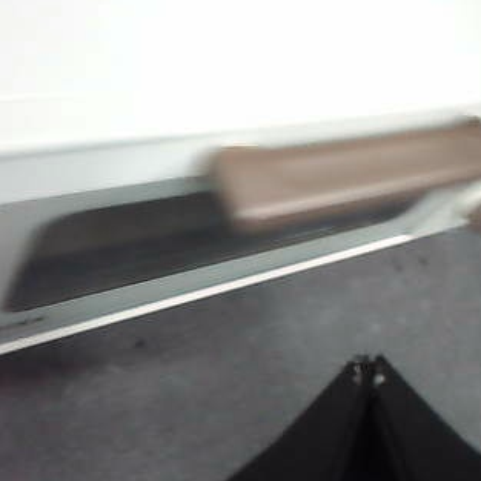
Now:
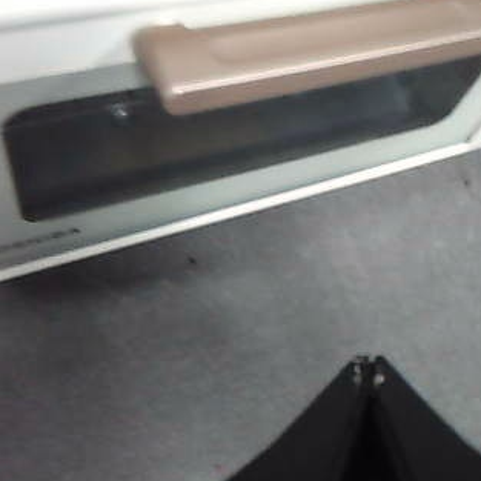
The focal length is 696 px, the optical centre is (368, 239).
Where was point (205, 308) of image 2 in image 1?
[155, 394]
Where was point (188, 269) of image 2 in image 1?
[136, 352]
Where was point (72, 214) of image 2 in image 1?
[49, 304]
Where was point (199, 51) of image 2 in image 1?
[265, 177]
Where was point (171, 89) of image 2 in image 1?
[243, 215]
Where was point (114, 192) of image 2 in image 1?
[100, 283]
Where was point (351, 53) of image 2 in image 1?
[393, 183]
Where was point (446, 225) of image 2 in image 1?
[382, 309]
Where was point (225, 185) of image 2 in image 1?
[200, 273]
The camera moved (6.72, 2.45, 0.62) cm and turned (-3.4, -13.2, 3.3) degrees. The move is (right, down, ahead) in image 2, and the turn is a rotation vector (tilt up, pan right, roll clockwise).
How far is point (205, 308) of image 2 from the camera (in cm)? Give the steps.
In image 1: (155, 394)
Lens distortion: small
Without the rotation = (155, 394) rotated by (3.4, 13.2, -3.3) degrees = (330, 353)
Shift in x = 330 − 205 = 125 px
Pixels from centre = 330 − 368 = -38 px
Depth = (focal length × move right − pixels from centre × move ahead) ÷ shift = (696 × 6.72 − (-38) × 0.62) ÷ 125 = (4677.12 − (-23.56)) ÷ 125 = 4700.68 ÷ 125 = 37.6 cm
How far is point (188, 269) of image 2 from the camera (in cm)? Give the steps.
In image 1: (136, 352)
Lens distortion: small
Without the rotation = (136, 352) rotated by (3.4, 13.2, -3.3) degrees = (311, 314)
Shift in x = 311 − 188 = 123 px
Pixels from centre = 311 − 368 = -57 px
Depth = (focal length × move right − pixels from centre × move ahead) ÷ shift = (696 × 6.72 − (-57) × 0.62) ÷ 123 = (4677.12 − (-35.34)) ÷ 123 = 4712.46 ÷ 123 = 38.3 cm
